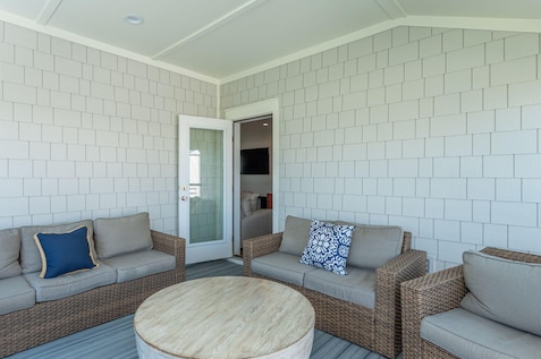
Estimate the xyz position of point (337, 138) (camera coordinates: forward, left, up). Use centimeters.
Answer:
(360, -72, 45)

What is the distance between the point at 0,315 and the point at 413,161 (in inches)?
142

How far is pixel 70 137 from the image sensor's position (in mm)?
3241

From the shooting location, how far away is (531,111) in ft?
8.38

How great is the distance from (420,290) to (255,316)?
3.42 ft

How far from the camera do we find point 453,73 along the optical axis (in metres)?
2.89

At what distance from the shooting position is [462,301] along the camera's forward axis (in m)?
2.17

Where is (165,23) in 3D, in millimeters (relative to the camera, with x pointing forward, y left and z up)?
(3069, 1054, 1539)

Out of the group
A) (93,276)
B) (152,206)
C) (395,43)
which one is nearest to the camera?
(93,276)

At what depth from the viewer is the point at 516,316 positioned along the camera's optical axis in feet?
6.17

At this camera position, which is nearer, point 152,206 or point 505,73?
point 505,73

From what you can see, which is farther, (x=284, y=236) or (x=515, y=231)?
(x=284, y=236)

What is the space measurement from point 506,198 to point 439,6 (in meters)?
1.63

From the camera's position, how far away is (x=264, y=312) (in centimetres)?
191

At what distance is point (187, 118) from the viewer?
4.24 m

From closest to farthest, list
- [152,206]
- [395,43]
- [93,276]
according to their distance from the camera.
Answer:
[93,276] → [395,43] → [152,206]

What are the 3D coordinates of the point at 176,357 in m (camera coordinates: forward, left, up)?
(1.40, 0.44, -0.83)

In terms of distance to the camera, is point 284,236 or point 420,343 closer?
point 420,343

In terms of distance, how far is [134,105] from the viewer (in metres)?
3.82

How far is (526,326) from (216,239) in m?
3.61

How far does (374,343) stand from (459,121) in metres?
1.96

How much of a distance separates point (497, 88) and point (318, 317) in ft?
7.72

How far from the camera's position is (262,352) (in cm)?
147
